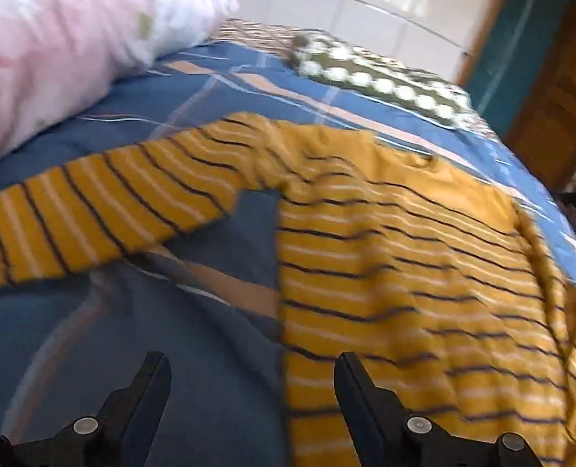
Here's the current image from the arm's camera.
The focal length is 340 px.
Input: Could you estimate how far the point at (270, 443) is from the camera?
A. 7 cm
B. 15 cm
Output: B.
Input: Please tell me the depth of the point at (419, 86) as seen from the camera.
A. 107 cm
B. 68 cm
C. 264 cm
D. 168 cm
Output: B.
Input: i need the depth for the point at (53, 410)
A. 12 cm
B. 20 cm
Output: A.
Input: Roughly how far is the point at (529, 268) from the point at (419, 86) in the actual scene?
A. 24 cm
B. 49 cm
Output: B.
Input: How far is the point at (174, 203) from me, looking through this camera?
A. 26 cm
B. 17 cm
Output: A.
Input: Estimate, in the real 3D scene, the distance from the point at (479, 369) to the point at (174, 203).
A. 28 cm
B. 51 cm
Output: A.
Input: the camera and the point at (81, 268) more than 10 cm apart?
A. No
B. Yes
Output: B.
